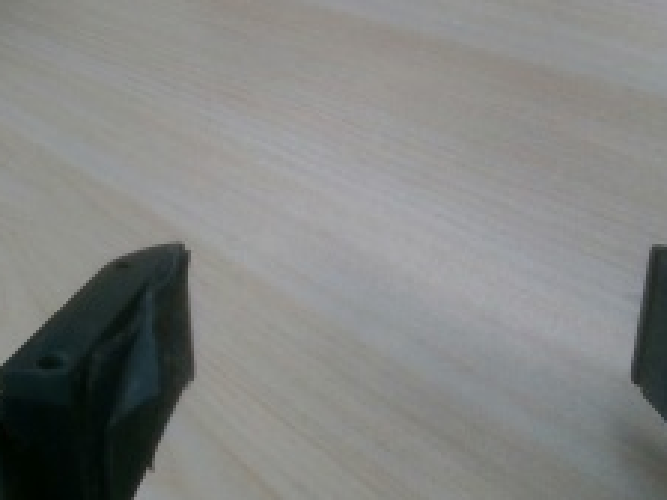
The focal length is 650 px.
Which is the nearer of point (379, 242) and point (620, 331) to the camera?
point (620, 331)

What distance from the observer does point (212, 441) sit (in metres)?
0.15

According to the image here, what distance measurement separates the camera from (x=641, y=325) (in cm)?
9.7

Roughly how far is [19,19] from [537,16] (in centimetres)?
20.1

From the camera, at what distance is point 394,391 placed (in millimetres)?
138

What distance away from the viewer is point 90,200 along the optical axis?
0.643 feet

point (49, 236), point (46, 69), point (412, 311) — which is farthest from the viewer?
point (46, 69)

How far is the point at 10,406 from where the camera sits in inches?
2.61

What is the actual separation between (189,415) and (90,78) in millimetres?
131

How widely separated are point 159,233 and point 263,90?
0.171ft

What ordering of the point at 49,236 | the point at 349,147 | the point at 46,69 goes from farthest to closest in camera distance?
1. the point at 46,69
2. the point at 49,236
3. the point at 349,147

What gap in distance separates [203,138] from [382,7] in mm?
66

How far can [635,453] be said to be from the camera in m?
0.12

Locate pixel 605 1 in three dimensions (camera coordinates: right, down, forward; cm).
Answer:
(7.1, -6.5, 16.5)

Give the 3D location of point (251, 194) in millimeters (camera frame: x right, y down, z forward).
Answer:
(-22, -15, 175)

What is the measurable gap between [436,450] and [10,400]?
0.09 metres

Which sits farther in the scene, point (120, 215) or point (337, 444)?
point (120, 215)

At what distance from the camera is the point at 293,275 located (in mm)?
160

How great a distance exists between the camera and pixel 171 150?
7.64 inches

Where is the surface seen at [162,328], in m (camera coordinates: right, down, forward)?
(-0.023, 0.011, 0.089)

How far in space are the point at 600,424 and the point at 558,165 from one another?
0.06m

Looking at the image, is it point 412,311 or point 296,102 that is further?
point 296,102

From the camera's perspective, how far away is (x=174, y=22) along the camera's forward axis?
0.730ft
